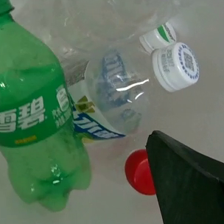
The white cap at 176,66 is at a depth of 189mm.
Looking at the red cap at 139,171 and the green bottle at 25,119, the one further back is the red cap.
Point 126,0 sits 213mm from the camera.
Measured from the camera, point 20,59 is 167mm away.
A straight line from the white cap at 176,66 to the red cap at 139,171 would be 80mm long.
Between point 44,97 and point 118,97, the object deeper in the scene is point 118,97.
